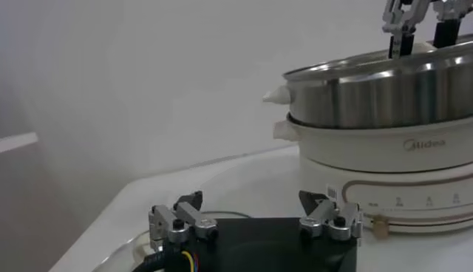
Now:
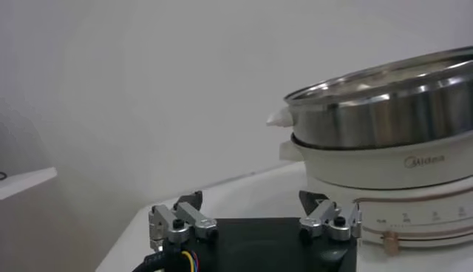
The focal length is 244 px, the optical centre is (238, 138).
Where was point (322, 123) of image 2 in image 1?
[320, 100]
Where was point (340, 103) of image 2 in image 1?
[340, 79]
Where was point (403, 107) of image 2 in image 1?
[407, 86]
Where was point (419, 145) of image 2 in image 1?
[420, 126]
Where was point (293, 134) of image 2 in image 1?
[289, 113]
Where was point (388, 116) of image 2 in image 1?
[390, 95]
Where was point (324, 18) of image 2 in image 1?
out of view
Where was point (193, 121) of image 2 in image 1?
[187, 98]
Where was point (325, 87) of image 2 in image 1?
[326, 68]
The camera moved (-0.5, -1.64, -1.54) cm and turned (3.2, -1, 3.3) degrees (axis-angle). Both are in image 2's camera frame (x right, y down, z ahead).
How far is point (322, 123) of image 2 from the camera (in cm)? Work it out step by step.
Match in image 1: (320, 100)
Lens distortion: small
Without the rotation = (320, 100) rotated by (-3.2, 1, -3.3) degrees = (322, 109)
Disparity in y = 109 - 123 = -14 px
Pixels from centre = 109 - 138 = -29 px
Depth = (focal length · move down - pixels from centre · move ahead) / disparity = (244 · (-1.64) - (-29) · (-1.54)) / (-14) = (-400.16 - 44.66) / (-14) = -444.82 / (-14) = 31.8 cm
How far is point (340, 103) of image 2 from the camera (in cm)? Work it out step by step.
Match in image 1: (340, 79)
Lens distortion: small
Without the rotation = (340, 79) rotated by (-3.2, 1, -3.3) degrees = (341, 87)
Disparity in y = 87 - 103 = -16 px
Pixels from centre = 87 - 138 = -51 px
Depth = (focal length · move down - pixels from centre · move ahead) / disparity = (244 · (-1.64) - (-51) · (-1.54)) / (-16) = (-400.16 - 78.54) / (-16) = -478.7 / (-16) = 29.9 cm
